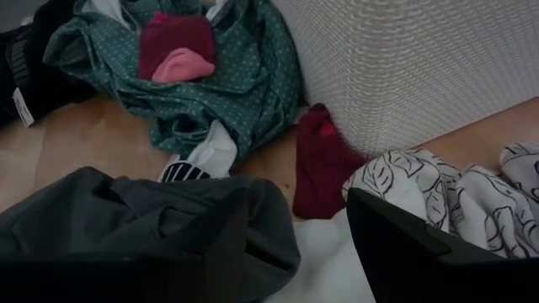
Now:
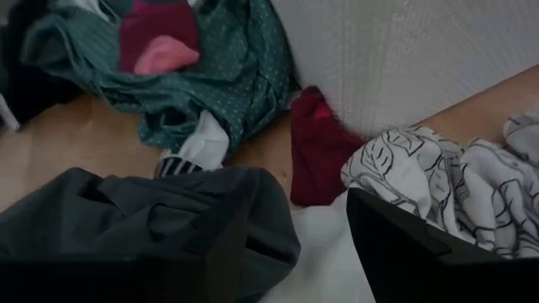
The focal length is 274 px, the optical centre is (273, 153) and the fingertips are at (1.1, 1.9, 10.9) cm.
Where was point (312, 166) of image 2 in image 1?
[315, 180]
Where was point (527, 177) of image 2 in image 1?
[519, 205]
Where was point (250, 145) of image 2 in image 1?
[258, 156]
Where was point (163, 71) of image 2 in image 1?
[180, 80]
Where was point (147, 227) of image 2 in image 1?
[158, 229]
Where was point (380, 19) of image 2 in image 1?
[387, 50]
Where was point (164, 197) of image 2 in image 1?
[174, 201]
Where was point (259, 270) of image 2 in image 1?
[260, 277]
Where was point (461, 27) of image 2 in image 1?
[462, 60]
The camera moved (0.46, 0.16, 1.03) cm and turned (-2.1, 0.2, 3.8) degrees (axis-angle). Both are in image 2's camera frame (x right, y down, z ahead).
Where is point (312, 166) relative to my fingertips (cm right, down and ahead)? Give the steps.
Same point in image 1: (315, 180)
Lens distortion: small
With the camera's turn undone = (315, 180) rotated by (2.1, -0.2, -3.8) degrees = (315, 167)
Parallax in x = 315 - 312 = 3 px, too small to triangulate
Depth by eye ~ 24.0 cm
Right of the camera = (x - centre x) * depth / focal length = (312 - 273) * 24.0 / 274 = 3.4 cm
Down from the camera = (y - centre y) * depth / focal length = (166 - 153) * 24.0 / 274 = 1.1 cm
Offset = (right, down, depth) - fingertips = (3.4, 1.1, 24.0) - (1.1, 1.9, 10.9) = (2.3, -0.8, 13.1) cm
Would the fingertips close on that exact spot? no
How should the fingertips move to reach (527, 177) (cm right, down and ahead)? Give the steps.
Same point in image 1: (519, 205)
Lens distortion: small
With the camera's turn undone = (519, 205) rotated by (2.1, -0.2, -3.8) degrees = (519, 178)
Parallax in x = 519 - 527 = -8 px, too small to triangulate
Depth by eye ~ 16.8 cm
Right of the camera ~ 15.8 cm
Down from the camera ~ 1.5 cm
Offset = (right, down, depth) - fingertips = (15.8, 1.5, 16.8) - (1.1, 1.9, 10.9) = (14.7, -0.4, 5.9) cm
Would the fingertips close on that exact spot? no
